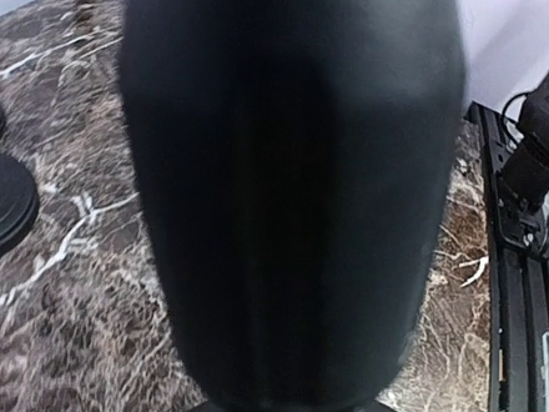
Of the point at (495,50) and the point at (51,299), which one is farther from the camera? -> the point at (495,50)
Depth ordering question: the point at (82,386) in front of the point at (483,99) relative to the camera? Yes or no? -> yes
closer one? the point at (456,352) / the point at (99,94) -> the point at (456,352)
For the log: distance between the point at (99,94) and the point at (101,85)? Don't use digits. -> two centimetres
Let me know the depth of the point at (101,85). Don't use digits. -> forty-three centimetres
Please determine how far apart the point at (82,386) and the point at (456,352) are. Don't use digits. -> twenty-six centimetres
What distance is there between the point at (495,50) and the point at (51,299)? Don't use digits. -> sixty-four centimetres
